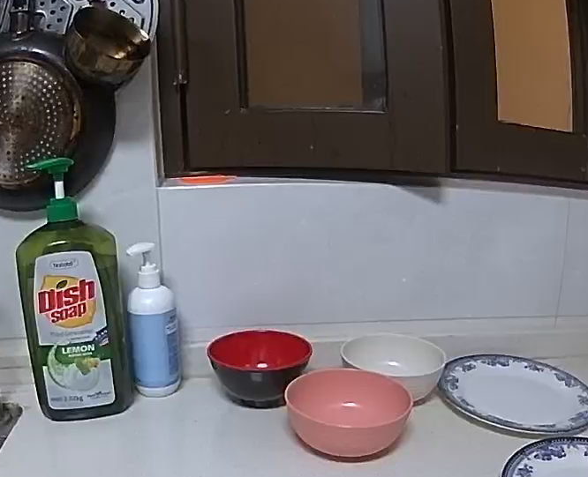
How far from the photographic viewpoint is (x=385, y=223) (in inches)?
27.35

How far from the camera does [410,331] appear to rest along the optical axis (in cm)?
72.3

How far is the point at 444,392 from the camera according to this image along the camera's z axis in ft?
2.013

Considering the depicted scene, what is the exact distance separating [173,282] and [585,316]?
63.4 cm

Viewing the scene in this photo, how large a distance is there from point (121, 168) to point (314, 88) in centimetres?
27.7

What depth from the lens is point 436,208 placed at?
0.702 m

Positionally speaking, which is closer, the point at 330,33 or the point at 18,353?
the point at 18,353

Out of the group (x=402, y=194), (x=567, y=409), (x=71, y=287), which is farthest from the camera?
(x=402, y=194)

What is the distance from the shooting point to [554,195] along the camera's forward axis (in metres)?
0.732

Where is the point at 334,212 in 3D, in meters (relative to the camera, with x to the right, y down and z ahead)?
(0.050, -0.033, 0.681)

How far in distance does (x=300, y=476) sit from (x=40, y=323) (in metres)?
0.310

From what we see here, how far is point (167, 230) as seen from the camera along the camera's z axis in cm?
65.2

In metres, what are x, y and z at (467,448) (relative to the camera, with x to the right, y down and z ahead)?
(0.187, 0.208, 0.516)

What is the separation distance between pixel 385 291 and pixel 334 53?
1.074 ft

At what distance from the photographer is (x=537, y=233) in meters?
0.735

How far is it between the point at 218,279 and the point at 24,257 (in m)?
0.246

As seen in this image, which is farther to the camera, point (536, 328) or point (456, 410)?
point (536, 328)

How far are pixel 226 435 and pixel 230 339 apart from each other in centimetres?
13.8

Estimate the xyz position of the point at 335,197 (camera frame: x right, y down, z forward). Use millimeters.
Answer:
(52, -52, 678)

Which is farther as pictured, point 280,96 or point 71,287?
point 280,96

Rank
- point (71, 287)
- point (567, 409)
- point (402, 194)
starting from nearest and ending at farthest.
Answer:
point (71, 287)
point (567, 409)
point (402, 194)

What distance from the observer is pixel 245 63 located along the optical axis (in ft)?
2.298

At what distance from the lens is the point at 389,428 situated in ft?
1.547
